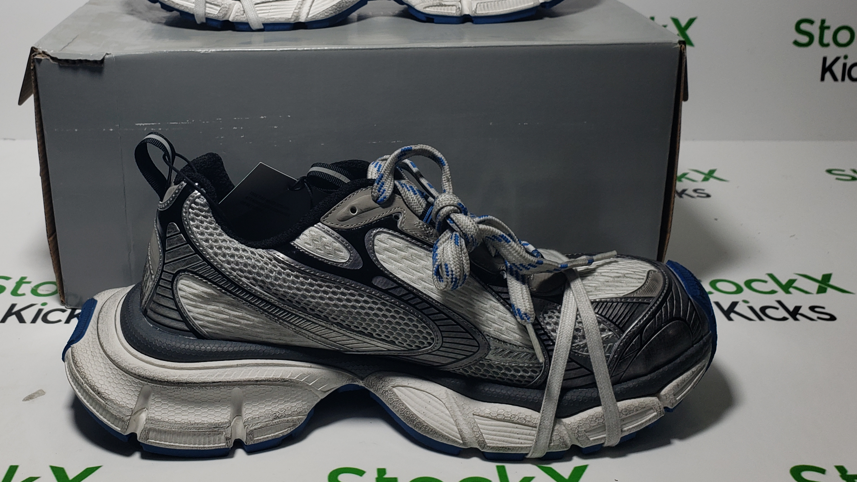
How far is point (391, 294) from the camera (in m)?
0.371
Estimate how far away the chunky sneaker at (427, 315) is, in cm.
43.0
